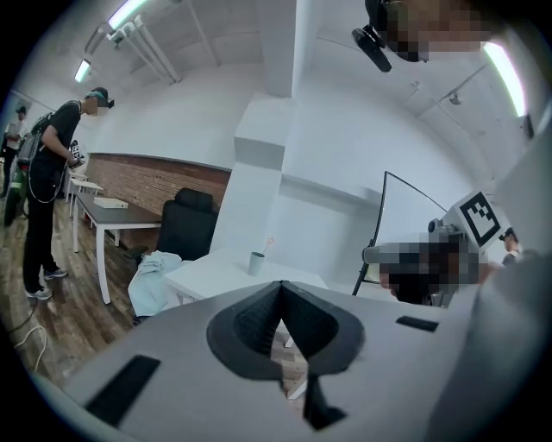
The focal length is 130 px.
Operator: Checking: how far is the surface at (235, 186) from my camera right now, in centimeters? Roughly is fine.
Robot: Somewhere near 102 centimeters.
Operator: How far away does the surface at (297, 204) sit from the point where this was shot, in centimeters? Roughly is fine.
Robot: That's 118 centimeters.
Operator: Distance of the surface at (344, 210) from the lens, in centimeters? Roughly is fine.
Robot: Estimated at 117 centimeters.
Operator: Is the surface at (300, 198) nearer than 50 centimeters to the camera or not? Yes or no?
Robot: No.
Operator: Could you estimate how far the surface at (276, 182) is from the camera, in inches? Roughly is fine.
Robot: Roughly 40 inches from the viewpoint.
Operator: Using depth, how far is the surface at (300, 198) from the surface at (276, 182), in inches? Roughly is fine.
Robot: 12 inches or so.
